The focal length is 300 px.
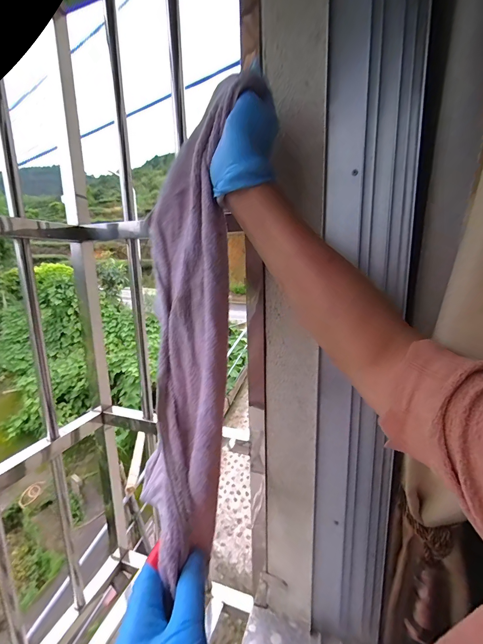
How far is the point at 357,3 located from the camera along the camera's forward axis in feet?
1.198

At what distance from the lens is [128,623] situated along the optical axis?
0.207 m

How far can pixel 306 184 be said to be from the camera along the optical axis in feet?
1.359

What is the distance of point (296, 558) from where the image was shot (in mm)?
534

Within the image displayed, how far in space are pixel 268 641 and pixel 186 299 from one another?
65.7 centimetres

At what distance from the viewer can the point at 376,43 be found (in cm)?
36.1

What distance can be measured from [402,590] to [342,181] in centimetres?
63.4

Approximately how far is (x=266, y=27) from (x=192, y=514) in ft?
1.954

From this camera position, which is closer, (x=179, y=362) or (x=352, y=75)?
(x=179, y=362)

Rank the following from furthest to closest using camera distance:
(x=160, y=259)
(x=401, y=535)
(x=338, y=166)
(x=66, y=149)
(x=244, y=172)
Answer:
(x=66, y=149)
(x=401, y=535)
(x=338, y=166)
(x=160, y=259)
(x=244, y=172)

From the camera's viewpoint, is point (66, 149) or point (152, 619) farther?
point (66, 149)

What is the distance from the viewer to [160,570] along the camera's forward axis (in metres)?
0.227

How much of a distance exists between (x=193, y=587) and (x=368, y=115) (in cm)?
52.4

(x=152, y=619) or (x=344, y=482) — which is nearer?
(x=152, y=619)

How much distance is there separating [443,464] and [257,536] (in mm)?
488

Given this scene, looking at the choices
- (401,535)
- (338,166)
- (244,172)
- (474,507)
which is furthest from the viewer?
(401,535)

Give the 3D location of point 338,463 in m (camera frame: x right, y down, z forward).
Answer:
(0.158, 0.229, 0.479)

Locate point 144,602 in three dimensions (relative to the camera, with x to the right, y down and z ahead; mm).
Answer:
(-71, 204, 215)

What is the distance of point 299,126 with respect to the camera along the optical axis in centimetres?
40.2

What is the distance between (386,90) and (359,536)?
653 mm

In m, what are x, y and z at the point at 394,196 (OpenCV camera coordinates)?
(0.196, -0.161, 0.379)

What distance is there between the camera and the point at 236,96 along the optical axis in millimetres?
304

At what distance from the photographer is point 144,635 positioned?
0.200m
